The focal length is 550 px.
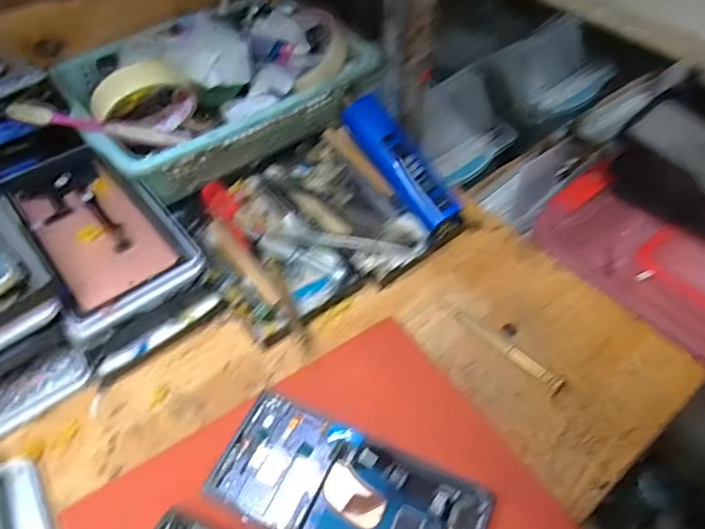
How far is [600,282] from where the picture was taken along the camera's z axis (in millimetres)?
491

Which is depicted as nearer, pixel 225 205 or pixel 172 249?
pixel 172 249

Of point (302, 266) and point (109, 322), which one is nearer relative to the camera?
point (109, 322)

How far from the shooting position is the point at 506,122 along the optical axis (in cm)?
72.2

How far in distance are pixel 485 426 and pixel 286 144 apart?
0.997ft

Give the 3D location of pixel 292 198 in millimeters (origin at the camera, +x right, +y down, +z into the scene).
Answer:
(-54, -60, 499)

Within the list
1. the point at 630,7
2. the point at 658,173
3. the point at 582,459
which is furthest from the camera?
the point at 658,173

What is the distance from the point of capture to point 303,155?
52.3 centimetres

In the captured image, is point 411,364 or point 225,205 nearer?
point 411,364

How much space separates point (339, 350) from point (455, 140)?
40.0cm

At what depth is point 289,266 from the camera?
449 millimetres

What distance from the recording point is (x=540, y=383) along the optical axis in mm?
387

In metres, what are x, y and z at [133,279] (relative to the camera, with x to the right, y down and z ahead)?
(-0.157, 0.011, 0.397)

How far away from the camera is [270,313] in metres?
0.42

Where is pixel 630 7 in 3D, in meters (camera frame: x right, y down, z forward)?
(0.155, -0.143, 0.308)

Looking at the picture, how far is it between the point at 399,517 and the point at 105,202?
323mm

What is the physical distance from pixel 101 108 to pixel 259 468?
311 mm

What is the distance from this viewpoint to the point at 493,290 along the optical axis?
0.44 meters

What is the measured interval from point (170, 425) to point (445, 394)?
0.626 feet

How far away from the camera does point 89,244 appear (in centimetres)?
41.8

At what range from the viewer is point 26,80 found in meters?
0.44

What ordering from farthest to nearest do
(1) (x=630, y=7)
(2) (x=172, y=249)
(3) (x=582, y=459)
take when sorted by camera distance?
1. (2) (x=172, y=249)
2. (3) (x=582, y=459)
3. (1) (x=630, y=7)

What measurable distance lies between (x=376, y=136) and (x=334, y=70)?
0.10 meters
